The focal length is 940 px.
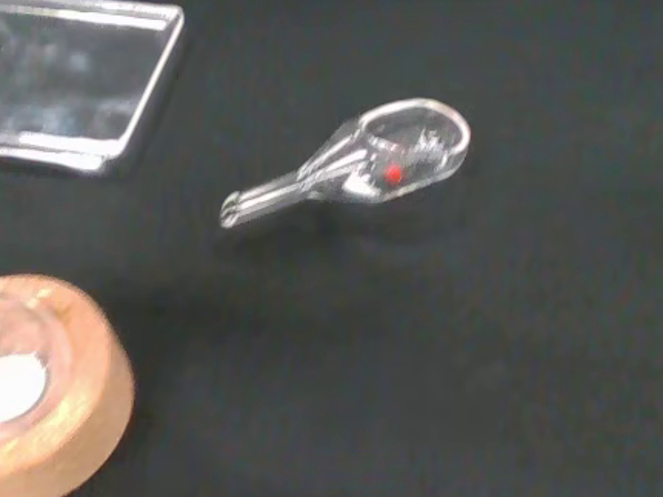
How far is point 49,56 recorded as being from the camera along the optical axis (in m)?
0.446

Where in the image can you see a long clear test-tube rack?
(54, 73)

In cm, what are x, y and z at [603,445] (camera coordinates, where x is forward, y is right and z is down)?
(31.9, 9.1, 6.6)

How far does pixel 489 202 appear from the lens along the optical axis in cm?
38.0

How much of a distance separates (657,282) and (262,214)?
0.154m

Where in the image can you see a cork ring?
(42, 450)

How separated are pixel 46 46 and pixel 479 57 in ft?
0.674

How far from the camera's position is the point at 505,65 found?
0.424 m

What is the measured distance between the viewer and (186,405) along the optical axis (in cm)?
33.8

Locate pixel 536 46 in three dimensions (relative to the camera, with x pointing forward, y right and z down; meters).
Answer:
(0.429, 0.093, -0.092)

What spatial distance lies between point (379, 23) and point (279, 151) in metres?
0.090

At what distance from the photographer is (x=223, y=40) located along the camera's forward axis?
447 mm

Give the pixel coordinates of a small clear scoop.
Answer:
[379, 159]

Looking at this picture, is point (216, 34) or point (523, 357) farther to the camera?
point (216, 34)

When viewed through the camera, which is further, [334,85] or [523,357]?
[334,85]

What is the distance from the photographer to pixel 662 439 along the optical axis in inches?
12.56

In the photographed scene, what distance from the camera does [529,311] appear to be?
35.0 centimetres

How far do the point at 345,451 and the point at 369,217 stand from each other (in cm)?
10.0

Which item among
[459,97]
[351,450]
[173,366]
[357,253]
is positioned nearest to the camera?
[351,450]

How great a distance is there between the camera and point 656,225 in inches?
14.50
